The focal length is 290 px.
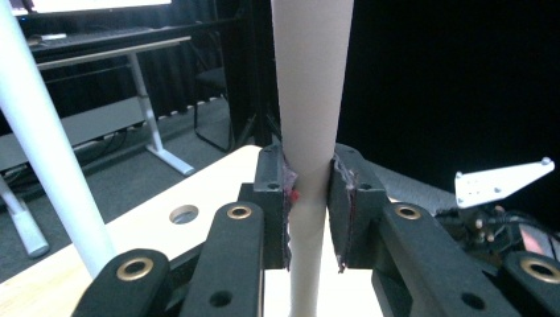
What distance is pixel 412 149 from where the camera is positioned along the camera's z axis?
134.9cm

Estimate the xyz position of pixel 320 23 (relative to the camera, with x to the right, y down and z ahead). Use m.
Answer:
(0.009, -0.031, 0.065)

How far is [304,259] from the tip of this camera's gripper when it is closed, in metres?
0.044

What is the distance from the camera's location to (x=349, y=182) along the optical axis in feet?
0.264

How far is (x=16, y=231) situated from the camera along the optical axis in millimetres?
1320

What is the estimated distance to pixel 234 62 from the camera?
1.440 m

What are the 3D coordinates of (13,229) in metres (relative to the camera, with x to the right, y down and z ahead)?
(-1.246, 0.335, 1.335)

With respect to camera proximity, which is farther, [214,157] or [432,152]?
[214,157]

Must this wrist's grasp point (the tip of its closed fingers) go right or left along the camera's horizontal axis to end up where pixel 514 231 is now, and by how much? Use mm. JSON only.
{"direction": "right", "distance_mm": 220}

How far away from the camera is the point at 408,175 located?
55.61 inches

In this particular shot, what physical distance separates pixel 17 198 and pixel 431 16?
2.144m

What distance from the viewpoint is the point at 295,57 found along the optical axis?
7.1 centimetres

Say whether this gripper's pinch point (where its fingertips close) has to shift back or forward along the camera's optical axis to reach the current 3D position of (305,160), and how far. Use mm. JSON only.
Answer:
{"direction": "back", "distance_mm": 23}

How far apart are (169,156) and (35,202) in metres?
0.716

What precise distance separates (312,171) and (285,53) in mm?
38

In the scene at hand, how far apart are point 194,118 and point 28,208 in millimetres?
1083

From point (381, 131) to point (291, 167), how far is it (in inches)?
56.50

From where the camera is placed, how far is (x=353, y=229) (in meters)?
0.080

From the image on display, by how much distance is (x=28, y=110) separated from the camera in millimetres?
144

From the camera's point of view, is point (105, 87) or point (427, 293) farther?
point (105, 87)

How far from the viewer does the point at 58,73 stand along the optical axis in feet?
4.788

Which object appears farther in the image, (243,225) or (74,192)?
(74,192)

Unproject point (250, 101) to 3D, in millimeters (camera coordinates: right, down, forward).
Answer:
(-158, -316, 1587)

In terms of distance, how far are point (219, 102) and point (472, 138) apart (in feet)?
6.590

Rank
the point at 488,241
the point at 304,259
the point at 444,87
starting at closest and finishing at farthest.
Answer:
1. the point at 304,259
2. the point at 488,241
3. the point at 444,87

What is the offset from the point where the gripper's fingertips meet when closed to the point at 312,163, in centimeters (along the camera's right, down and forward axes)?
(0.0, -0.5, -2.2)

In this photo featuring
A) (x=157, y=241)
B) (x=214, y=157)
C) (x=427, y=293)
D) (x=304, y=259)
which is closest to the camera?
(x=427, y=293)
